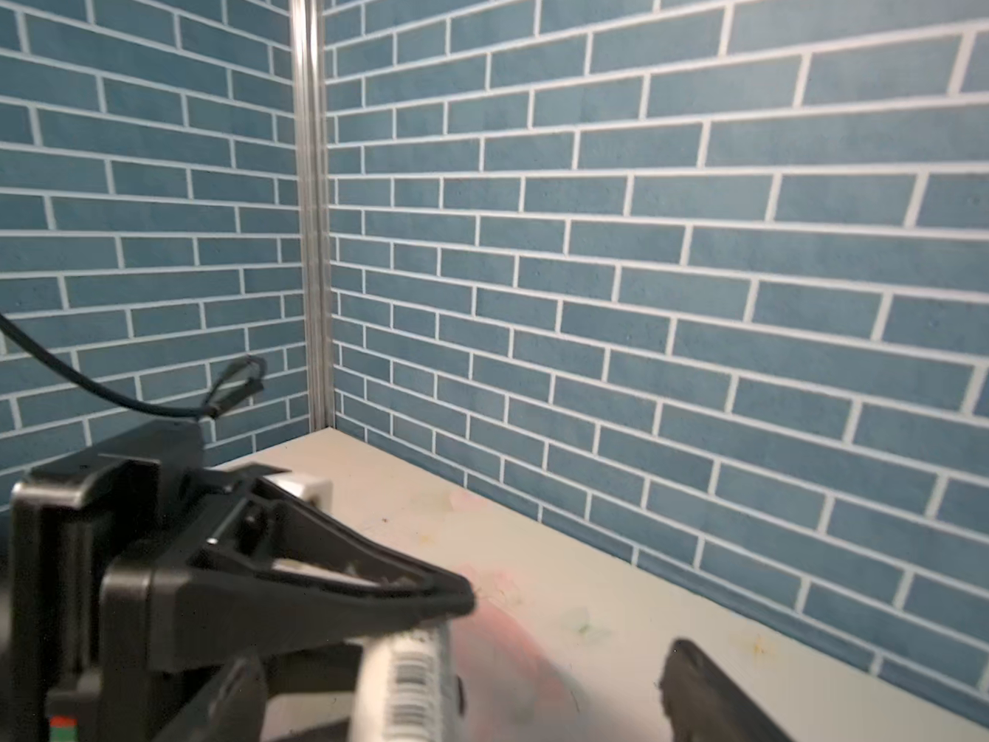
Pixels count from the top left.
**Question:** How far left/right, up/down and in/out from the fingertips is the white glue stick?
**Answer:** Go 1.0 centimeters left, 1.8 centimeters down and 0.1 centimeters back.

